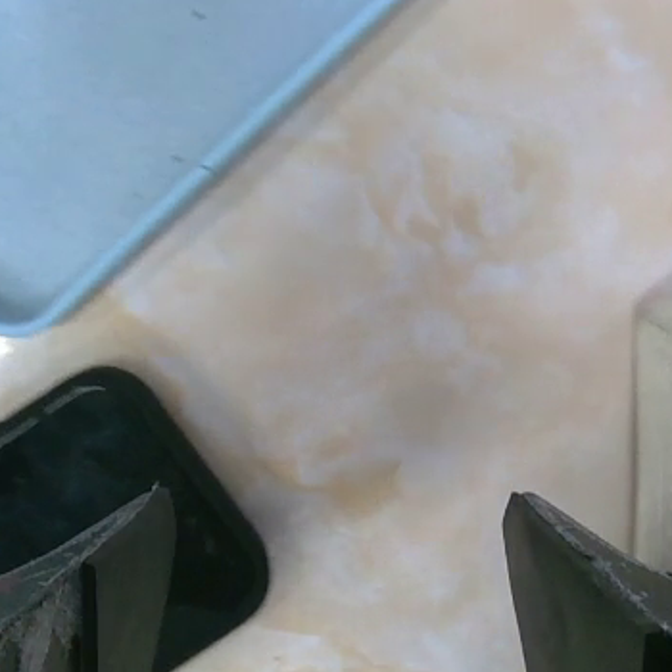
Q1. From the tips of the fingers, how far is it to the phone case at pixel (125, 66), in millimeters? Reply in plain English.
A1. The gap between the jaw tips and the phone case at pixel (125, 66) is about 110 mm.

